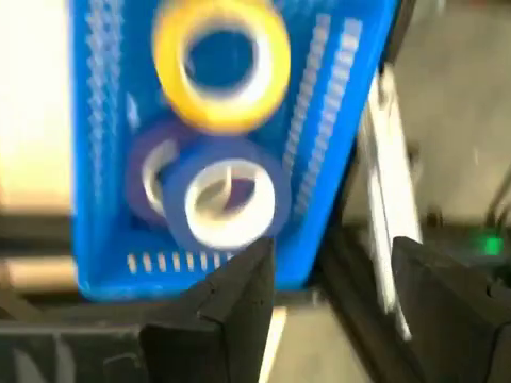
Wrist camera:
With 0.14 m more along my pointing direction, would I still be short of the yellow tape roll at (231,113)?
no
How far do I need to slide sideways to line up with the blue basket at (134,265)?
left: 0.096 m
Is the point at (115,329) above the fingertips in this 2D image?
no
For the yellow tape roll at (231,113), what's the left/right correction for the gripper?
left: 0.045 m
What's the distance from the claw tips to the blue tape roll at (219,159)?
0.084 m
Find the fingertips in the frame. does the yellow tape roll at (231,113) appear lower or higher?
higher
